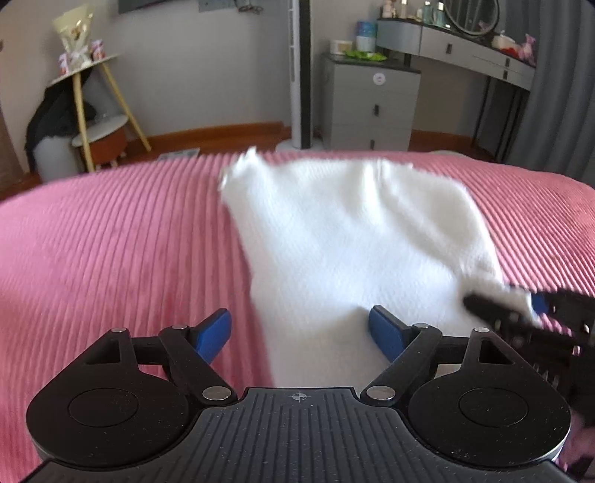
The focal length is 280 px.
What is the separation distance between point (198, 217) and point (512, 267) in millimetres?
328

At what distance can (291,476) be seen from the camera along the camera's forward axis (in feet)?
0.126

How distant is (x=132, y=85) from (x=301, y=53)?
3.324 ft

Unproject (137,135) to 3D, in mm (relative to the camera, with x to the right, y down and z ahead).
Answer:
(-1013, -700, 1459)

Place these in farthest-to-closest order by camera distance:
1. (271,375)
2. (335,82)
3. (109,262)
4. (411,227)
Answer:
(335,82), (109,262), (411,227), (271,375)

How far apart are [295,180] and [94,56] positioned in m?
1.467

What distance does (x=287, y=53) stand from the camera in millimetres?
1259

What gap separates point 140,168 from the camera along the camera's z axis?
363 mm

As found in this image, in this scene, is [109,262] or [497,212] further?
[497,212]

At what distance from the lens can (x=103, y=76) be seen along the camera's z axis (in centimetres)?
113.0

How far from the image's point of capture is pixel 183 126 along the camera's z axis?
1.503 metres

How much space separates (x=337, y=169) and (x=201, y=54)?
1.485 m

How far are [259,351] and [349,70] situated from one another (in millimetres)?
1142

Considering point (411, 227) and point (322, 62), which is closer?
point (411, 227)

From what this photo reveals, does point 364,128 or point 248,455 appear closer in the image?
point 248,455

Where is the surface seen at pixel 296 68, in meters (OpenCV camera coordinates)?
(-0.002, -0.812, 1.100)

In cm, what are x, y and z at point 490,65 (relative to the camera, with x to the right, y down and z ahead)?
(92.3, -86.1, 87.5)

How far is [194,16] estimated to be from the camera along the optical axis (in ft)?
3.388

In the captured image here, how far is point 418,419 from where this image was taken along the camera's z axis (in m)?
0.049

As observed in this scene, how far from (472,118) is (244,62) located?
148.2 centimetres

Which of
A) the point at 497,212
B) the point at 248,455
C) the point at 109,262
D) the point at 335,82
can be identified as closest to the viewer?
the point at 248,455

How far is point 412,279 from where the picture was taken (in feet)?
0.549

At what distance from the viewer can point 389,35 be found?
37.89 inches
